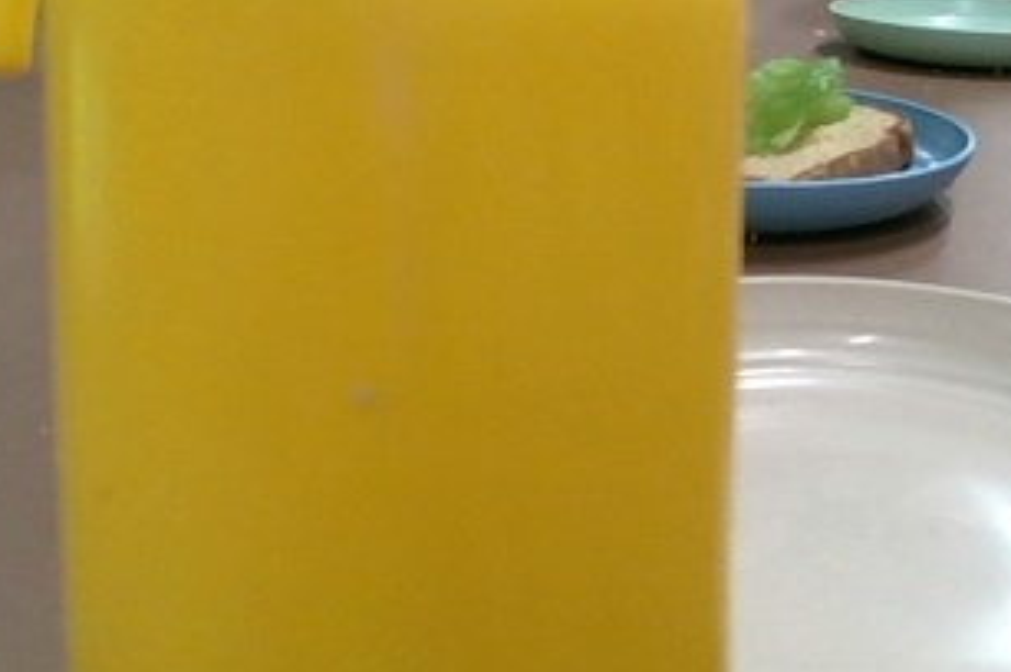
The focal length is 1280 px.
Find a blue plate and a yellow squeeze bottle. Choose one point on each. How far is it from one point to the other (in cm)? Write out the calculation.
Blue plate: at (778, 205), depth ≈ 46.0 cm
Yellow squeeze bottle: at (396, 100), depth ≈ 6.9 cm
Gap in the image plane ≈ 9.4 cm
Depth gap = 46.0 - 6.9 = 39.1 cm
Total distance = sqrt(gap in the image plane^2 + depth gap^2) = sqrt(9.4^2 + 39.1^2) = 40.2 cm
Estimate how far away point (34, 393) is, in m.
0.348
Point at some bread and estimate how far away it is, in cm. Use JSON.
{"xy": [867, 143], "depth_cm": 52.8}
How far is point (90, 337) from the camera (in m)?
0.078
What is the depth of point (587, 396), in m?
0.075
